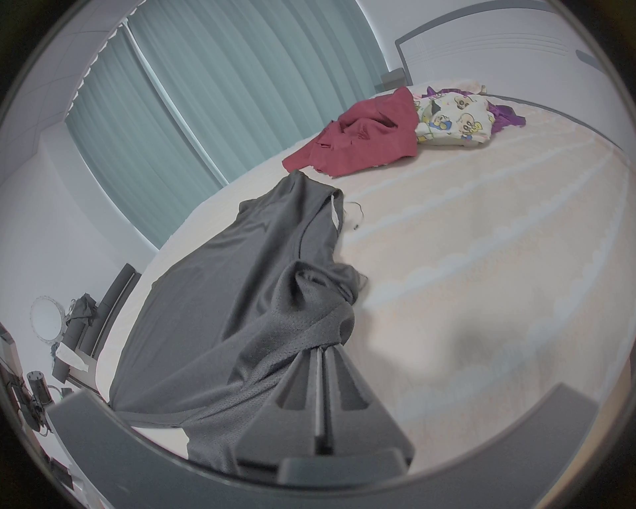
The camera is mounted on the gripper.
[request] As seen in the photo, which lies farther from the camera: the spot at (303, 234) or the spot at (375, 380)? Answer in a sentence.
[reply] Between the spot at (375, 380) and the spot at (303, 234), the one that lies farther from the camera is the spot at (303, 234).
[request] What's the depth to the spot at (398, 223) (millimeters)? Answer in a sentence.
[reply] Seen from the camera, the spot at (398, 223) lies at a depth of 164 mm.
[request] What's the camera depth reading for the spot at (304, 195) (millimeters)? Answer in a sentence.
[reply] Seen from the camera, the spot at (304, 195) lies at a depth of 280 mm.
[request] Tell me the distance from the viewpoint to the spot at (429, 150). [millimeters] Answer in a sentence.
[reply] The spot at (429, 150) appears at a camera distance of 238 mm.
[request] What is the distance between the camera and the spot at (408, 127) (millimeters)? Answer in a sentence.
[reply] The spot at (408, 127) lies at roughly 215 mm from the camera.
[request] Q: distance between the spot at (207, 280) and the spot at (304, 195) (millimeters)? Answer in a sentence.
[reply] The spot at (207, 280) and the spot at (304, 195) sit about 214 mm from each other.
